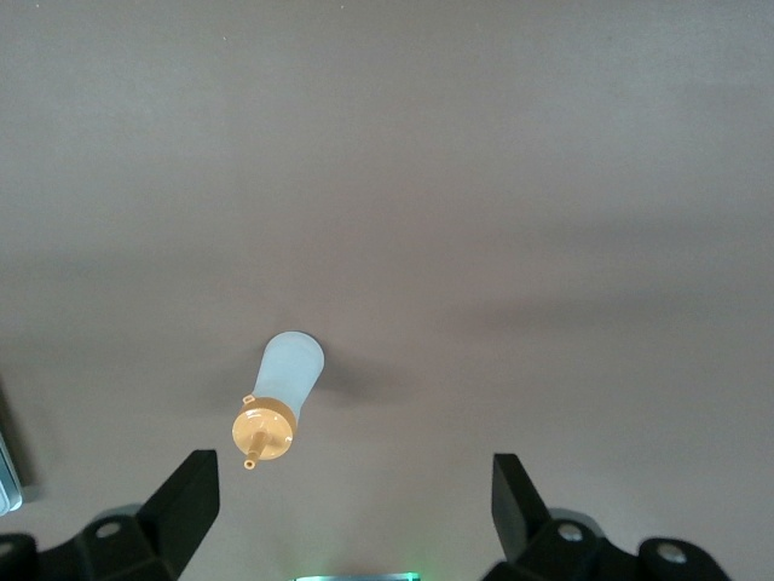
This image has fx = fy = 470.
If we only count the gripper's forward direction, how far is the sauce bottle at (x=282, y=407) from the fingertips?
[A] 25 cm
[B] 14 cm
A
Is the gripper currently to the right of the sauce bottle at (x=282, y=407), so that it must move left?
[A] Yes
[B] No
A
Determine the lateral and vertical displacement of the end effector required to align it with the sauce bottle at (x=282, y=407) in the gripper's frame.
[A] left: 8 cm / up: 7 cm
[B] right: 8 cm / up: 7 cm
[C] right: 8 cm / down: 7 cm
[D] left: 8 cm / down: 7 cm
D
